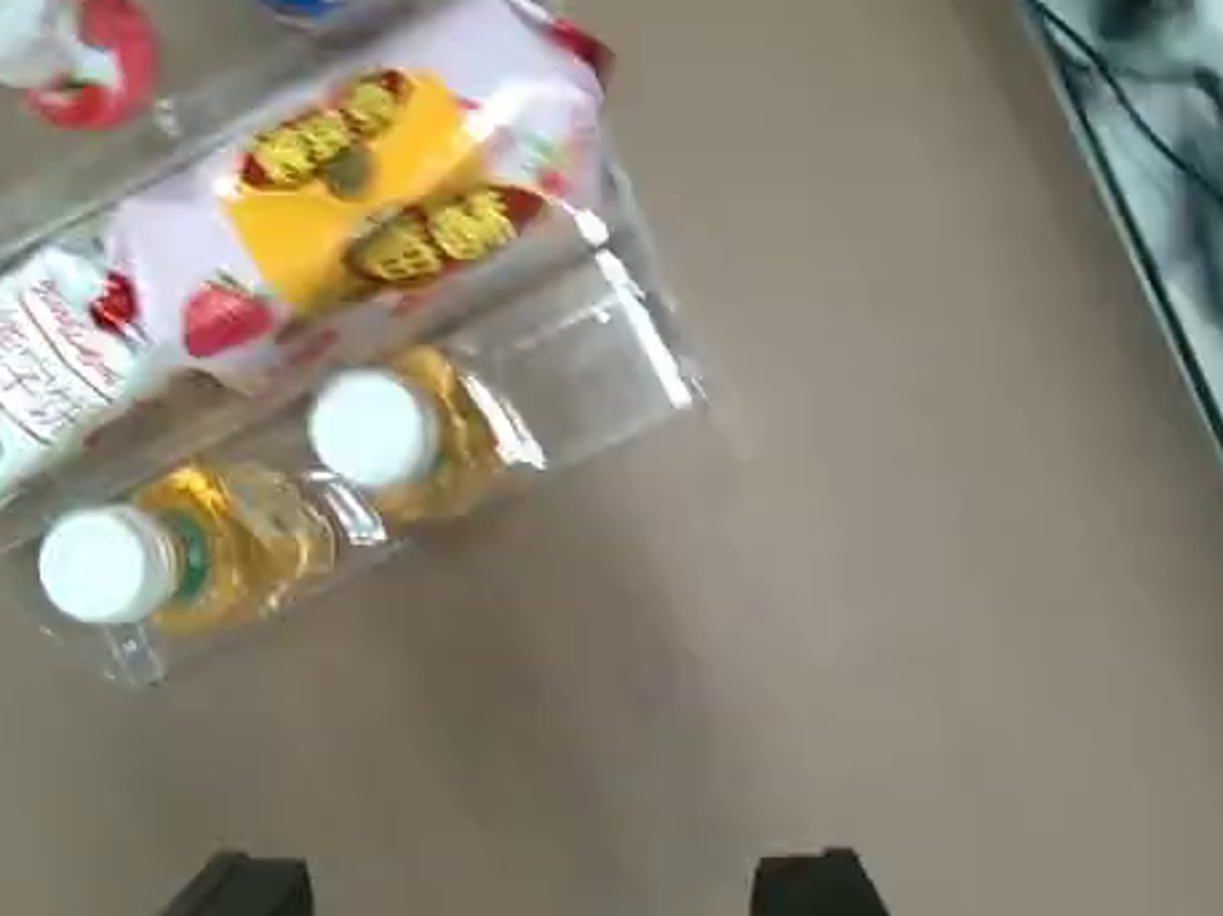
I'm wondering whether the juice bottle near <206, 551> is less wide than 4 centimetres. True or false?
false
